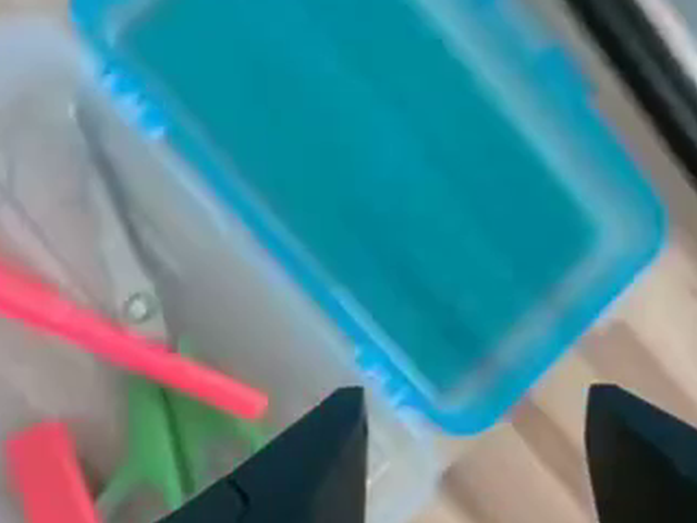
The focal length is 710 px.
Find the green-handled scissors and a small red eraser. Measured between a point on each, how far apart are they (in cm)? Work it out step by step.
Green-handled scissors: pixel (153, 434), depth ≈ 25.7 cm
Small red eraser: pixel (49, 487), depth ≈ 25.0 cm
Difference in the image plane ≈ 3.9 cm
Depth difference = 25.7 − 25.0 = 0.7 cm
Distance = √(difference in the image plane² + depth difference²) = √(3.9² + 0.7²) = 4.0 cm
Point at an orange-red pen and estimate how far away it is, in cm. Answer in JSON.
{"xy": [68, 319], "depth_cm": 24.9}
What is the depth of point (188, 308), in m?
0.269
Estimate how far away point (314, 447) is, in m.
0.082
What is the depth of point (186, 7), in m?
0.272
